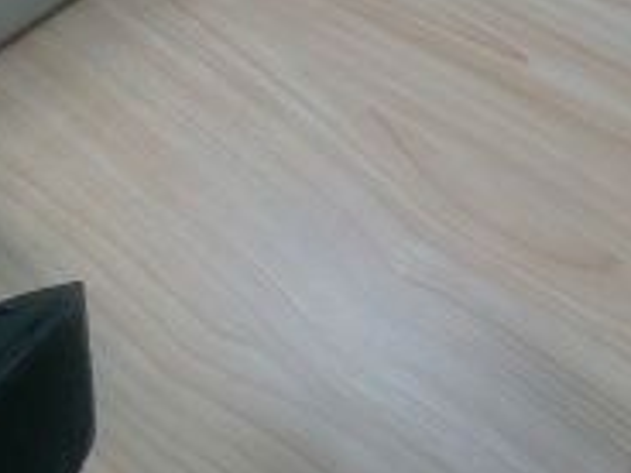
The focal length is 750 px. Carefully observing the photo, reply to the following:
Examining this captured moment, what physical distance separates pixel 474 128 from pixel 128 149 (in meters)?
0.121

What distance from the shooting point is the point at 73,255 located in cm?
24.0

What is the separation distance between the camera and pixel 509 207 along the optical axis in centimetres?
24.1

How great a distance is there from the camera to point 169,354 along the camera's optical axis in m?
0.217

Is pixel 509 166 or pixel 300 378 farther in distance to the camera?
pixel 509 166

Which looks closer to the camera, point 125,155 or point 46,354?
point 46,354

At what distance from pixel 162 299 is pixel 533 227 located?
0.118 metres

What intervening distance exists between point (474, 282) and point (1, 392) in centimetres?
17.3

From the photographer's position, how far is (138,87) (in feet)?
0.929

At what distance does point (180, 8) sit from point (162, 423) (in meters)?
0.179

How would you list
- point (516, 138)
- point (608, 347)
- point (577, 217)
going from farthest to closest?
point (516, 138)
point (577, 217)
point (608, 347)

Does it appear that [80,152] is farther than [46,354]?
Yes

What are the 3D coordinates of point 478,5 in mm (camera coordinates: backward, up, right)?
(-301, 91, 65)

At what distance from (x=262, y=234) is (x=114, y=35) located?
117 millimetres

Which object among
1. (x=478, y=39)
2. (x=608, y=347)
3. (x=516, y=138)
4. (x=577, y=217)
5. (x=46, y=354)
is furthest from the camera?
(x=478, y=39)

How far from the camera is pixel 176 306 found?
0.226 metres

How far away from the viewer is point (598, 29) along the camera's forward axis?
289 mm

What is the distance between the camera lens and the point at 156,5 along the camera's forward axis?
0.311 metres

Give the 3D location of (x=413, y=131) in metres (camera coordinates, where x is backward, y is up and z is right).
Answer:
(-0.263, 0.036, 0.034)

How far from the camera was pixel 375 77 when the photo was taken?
28.0 centimetres

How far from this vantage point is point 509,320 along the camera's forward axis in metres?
0.217

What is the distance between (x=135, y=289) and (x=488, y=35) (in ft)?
0.539

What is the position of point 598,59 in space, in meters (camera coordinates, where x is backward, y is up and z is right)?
(-0.279, 0.065, 0.105)
